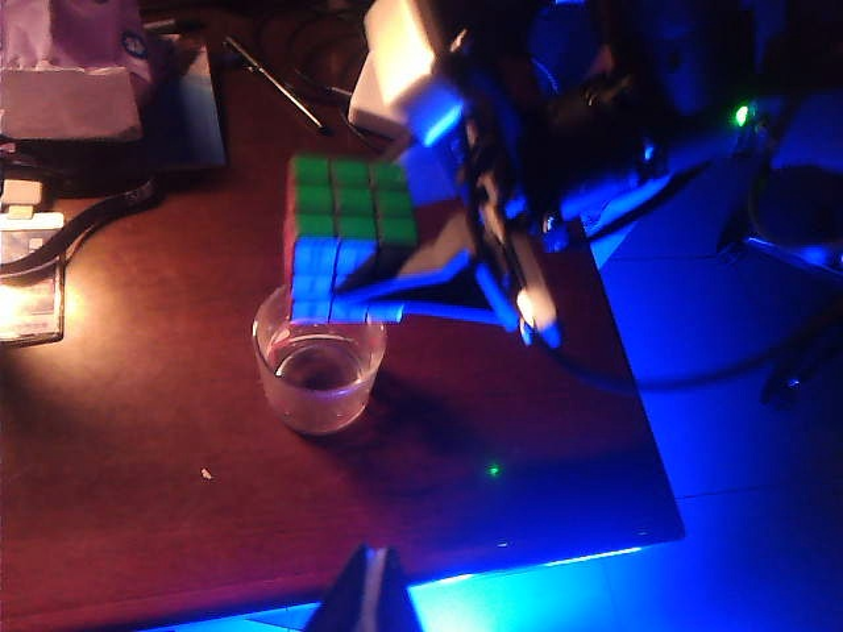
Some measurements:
Estimate the distance between the fingertips and the cup. Report lengths in centimeters.
Answer:
35.5 centimeters
